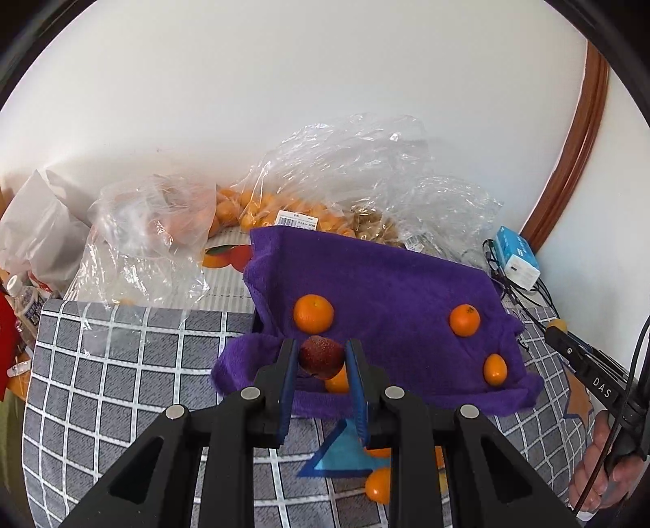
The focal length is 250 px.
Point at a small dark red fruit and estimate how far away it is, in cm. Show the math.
Location: (321, 356)
Edges: (313, 375), (329, 339)
Apparent size = sqrt((329 - 313)**2 + (375 - 339)**2) = 39 px
True size ~ 2.0 cm
Distance = focal length * true size / apparent size = 250 * 2.0 / 39 = 12.8 cm
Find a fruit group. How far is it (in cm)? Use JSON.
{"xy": [463, 318], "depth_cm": 26.5}
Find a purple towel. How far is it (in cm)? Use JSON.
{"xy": [391, 297], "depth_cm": 30.2}
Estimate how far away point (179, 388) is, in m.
0.180
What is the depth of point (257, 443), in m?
0.062
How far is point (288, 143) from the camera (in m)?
0.301
